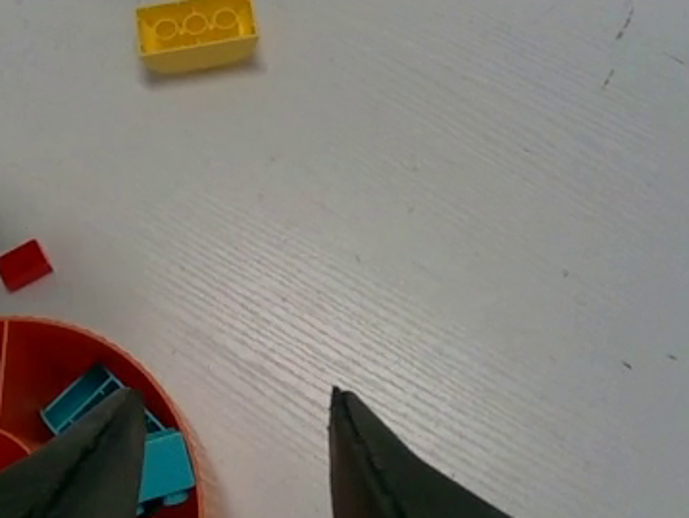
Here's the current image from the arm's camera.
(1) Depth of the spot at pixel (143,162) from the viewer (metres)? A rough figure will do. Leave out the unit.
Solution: 0.40
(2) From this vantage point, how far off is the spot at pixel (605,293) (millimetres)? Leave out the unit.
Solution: 377
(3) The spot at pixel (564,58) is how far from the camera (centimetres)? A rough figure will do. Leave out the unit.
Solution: 43
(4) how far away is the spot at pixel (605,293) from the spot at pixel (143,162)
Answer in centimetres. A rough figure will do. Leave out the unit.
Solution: 24
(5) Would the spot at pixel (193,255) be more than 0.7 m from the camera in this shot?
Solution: nope
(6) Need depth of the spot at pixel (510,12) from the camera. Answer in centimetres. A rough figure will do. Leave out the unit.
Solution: 44
